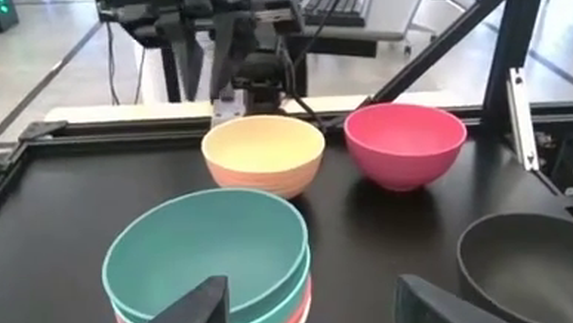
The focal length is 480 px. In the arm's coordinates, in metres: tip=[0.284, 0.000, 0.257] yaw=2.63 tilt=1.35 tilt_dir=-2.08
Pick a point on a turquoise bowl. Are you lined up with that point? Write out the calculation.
Turquoise bowl: at (228, 231)
Where the gripper would land if lowered straight down: below the image
Error right in the image ≈ -0.052 m
Error up in the image ≈ 0.263 m
Image right, in the arm's axes = (cos(yaw), sin(yaw)) = (cos(2.63), sin(2.63)) = (-0.872, 0.490)
Image up, in the arm's axes = (-sin(yaw), cos(yaw)) = (-0.490, -0.872)
Move = error right × image right + error up × image up = -0.052 × (-0.872, 0.490) + 0.263 × (-0.490, -0.872) = (-0.084, -0.255) m
Target = tip + move = (0.284, 0.000) + (-0.084, -0.255) = (0.200, -0.255) m
Length of the move = √((-0.084)² + (-0.255)²) = 0.268 m
Lined up (within 0.02 m)? 0.268 ≥ 0.02, so no
